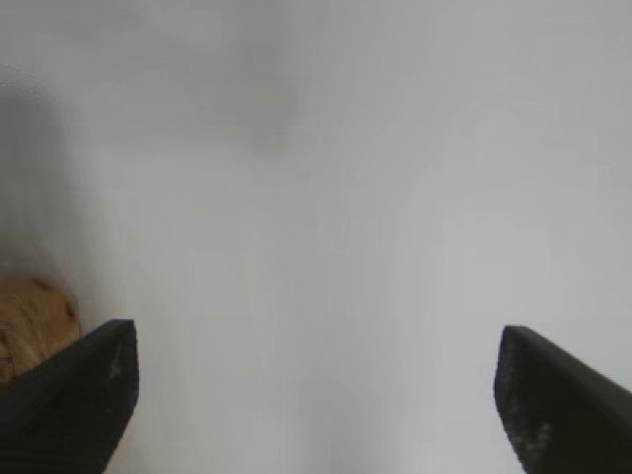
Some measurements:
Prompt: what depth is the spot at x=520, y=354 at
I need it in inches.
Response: about 4.3 inches

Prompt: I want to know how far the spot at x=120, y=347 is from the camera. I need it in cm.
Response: about 11.0 centimeters

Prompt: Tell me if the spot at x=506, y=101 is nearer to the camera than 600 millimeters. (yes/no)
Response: yes

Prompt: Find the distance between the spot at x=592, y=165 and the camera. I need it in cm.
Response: about 29.4 centimeters

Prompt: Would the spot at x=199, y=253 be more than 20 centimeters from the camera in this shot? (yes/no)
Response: yes

